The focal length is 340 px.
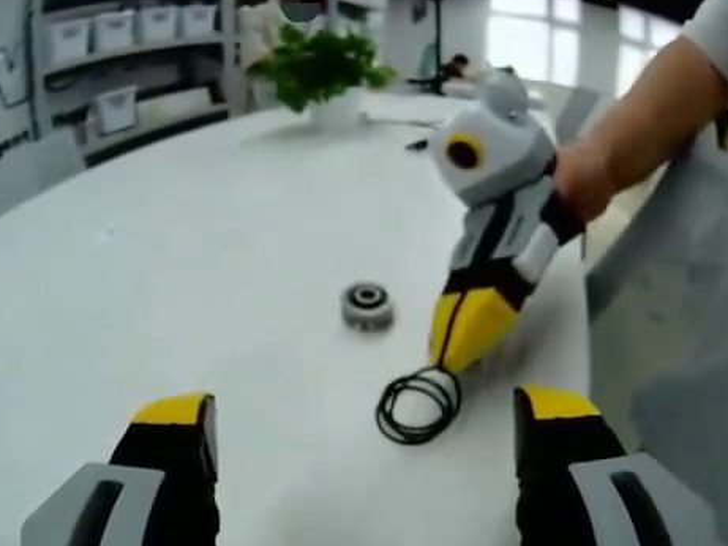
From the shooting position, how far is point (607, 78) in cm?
312.7

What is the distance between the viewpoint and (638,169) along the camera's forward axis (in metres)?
0.213

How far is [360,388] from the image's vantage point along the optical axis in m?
0.215

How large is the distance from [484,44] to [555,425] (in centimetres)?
510.0

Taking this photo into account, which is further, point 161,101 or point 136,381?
point 161,101

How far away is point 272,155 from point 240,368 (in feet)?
1.877

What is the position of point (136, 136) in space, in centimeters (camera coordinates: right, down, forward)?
(-170.7, -97.6, 193.2)

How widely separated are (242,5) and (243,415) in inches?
122.23

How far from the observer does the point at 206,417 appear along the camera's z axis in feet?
0.299

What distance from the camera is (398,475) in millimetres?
163

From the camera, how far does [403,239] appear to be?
0.378 m

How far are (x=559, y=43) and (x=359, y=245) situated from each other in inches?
196.72

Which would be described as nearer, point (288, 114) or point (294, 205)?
point (294, 205)

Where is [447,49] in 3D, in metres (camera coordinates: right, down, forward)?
(1.219, -3.169, 3.928)

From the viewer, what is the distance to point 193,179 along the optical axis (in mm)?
578

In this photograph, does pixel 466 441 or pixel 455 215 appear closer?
pixel 466 441

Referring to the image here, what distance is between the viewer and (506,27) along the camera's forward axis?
3440 mm
